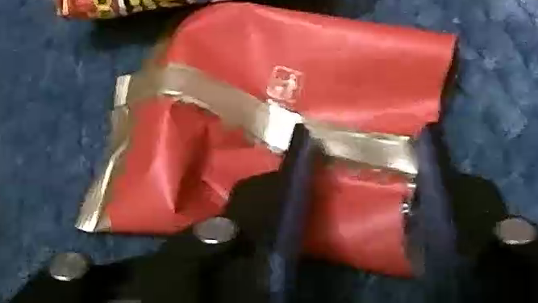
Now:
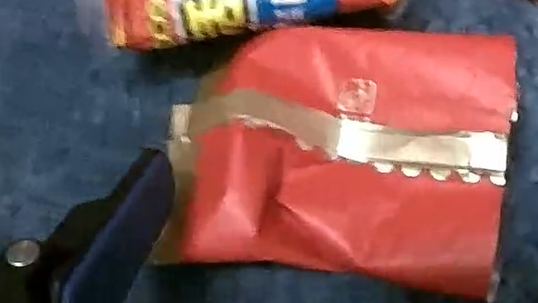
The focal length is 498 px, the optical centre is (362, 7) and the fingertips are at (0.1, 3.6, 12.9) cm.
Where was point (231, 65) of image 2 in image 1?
[170, 39]
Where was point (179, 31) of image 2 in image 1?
[119, 3]
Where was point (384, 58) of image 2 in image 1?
[314, 41]
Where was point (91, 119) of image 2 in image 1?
[41, 83]
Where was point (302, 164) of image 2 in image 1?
[225, 145]
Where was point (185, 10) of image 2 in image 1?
out of view
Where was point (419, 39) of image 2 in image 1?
[352, 23]
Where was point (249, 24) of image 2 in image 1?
out of view
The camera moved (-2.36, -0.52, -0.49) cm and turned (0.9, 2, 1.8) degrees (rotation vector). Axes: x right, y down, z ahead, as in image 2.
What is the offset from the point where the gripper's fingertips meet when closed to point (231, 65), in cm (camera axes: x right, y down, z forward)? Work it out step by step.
Same point in image 1: (170, 39)
Lens distortion: too large to triangulate
Depth by eye ≈ 14.0 cm
Right of the camera = (x − centre x) × depth ÷ focal length = (231 − 362) × 14.0 ÷ 498 = -3.7 cm
Down from the camera = (y − centre y) × depth ÷ focal length = (65 − 7) × 14.0 ÷ 498 = 1.6 cm
From the fingertips = (right, down, depth) − fingertips = (-3.7, 1.6, 14.0) − (0.1, 3.6, 12.9) = (-3.8, -2.0, 1.1) cm
Is that point where the fingertips would close? no
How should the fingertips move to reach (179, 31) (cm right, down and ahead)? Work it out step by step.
Same point in image 1: (119, 3)
Lens distortion: too large to triangulate
Depth by eye ≈ 13.8 cm
Right of the camera ≈ -5.3 cm
Down from the camera ≈ 0.7 cm
From the fingertips = (right, down, depth) − fingertips = (-5.3, 0.7, 13.8) − (0.1, 3.6, 12.9) = (-5.4, -2.9, 0.9) cm
Is that point where the fingertips would close? no
